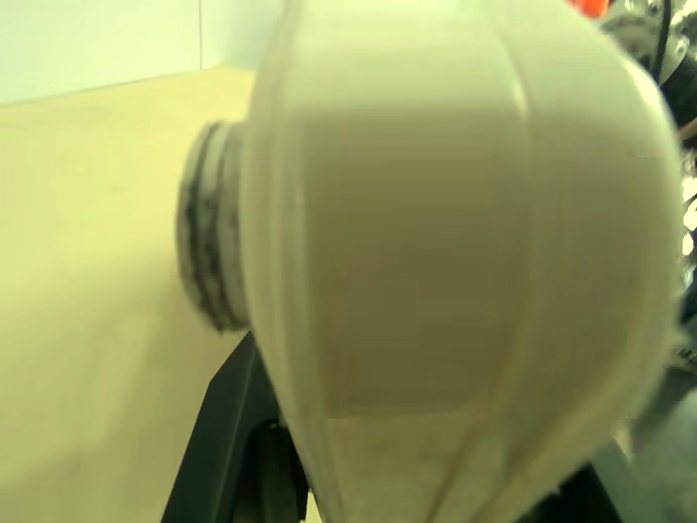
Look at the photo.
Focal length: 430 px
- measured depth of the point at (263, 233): 2.4 inches
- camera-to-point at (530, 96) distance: 2.4 inches
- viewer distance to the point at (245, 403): 2.5 inches
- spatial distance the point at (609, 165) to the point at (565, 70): 0.7 inches
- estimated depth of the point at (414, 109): 2.4 inches
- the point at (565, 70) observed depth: 2.5 inches
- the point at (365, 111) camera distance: 2.4 inches
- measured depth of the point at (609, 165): 2.3 inches
